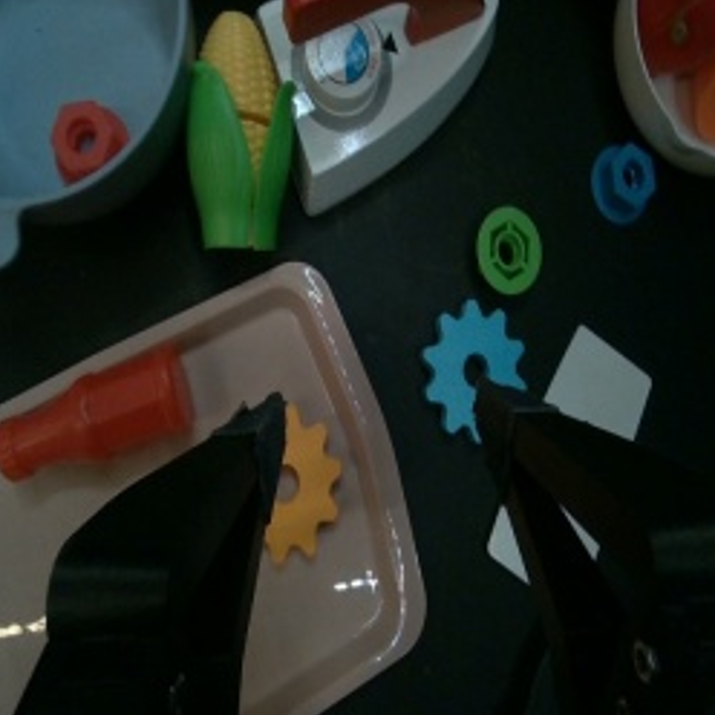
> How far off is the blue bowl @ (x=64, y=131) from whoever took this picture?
194 millimetres
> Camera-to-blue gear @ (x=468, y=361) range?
226 millimetres
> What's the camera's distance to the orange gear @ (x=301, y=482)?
206 millimetres
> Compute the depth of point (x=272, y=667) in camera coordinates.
199 millimetres
